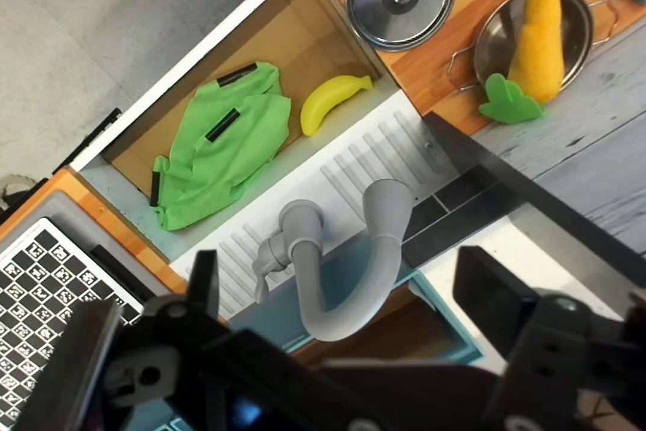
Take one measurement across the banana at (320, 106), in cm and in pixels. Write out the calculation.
Real span ~ 8.1 cm
Opposite edges: (301, 122), (357, 77)
Apparent span = sqrt((357 - 301)**2 + (122 - 77)**2) = 72 px
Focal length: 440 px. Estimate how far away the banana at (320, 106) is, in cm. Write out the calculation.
Distance = focal length * real span / apparent span = 440 * 8.1 / 72 = 49.5 cm
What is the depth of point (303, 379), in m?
0.080
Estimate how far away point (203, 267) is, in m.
0.137
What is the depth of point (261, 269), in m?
0.456
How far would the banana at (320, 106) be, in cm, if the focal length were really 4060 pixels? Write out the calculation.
Distance = focal length * real span / apparent span = 4060 * 8.1 / 72 = 456.8 cm
